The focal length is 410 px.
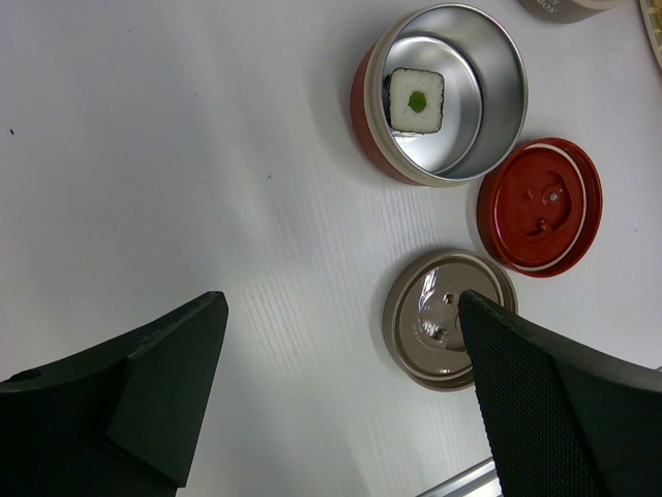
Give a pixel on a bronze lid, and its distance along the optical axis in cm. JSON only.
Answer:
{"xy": [445, 319], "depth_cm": 33.1}

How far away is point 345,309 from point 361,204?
3.13 inches

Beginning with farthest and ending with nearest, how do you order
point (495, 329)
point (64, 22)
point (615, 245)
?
1. point (615, 245)
2. point (64, 22)
3. point (495, 329)

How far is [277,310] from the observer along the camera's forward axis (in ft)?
0.955

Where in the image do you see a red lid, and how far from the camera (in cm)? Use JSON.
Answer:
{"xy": [540, 207], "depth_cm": 34.7}

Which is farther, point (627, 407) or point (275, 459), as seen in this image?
point (275, 459)

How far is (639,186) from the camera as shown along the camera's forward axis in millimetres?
383

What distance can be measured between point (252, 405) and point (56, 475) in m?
0.239

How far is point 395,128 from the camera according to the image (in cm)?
27.3

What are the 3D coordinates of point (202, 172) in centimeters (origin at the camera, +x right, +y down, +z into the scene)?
(-8.8, -5.0, 26.5)

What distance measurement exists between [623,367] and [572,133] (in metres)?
0.335

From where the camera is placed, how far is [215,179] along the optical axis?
10.53 inches

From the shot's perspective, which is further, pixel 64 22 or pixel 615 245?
pixel 615 245

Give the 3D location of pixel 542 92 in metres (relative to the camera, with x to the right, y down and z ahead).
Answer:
(0.174, -0.132, 0.337)

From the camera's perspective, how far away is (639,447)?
0.058 meters

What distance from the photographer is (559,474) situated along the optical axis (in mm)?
80

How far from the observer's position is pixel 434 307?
1.067 feet

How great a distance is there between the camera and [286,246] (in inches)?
11.32

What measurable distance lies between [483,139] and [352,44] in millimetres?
118
